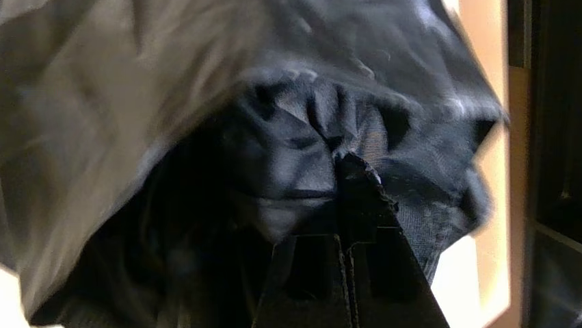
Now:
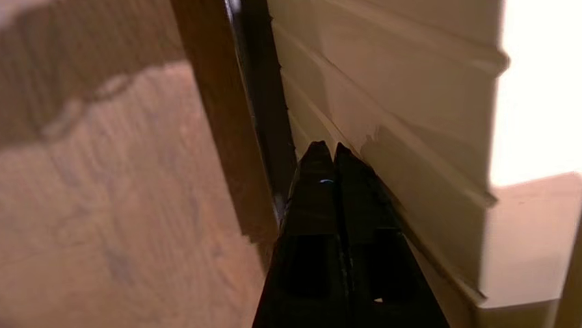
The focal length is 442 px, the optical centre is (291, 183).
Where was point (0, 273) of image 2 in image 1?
out of view
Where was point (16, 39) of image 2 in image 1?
out of view
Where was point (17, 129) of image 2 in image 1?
out of view
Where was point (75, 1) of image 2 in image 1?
out of view
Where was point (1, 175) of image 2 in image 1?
out of view
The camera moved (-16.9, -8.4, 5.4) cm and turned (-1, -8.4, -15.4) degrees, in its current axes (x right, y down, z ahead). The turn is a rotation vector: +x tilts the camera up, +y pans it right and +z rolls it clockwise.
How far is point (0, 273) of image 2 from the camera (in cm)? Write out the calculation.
Match in image 1: out of view, so can't triangulate
Depth ≈ 51.3 cm
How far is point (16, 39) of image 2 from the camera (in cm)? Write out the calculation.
Match in image 1: out of view, so can't triangulate
Depth ≈ 40.5 cm
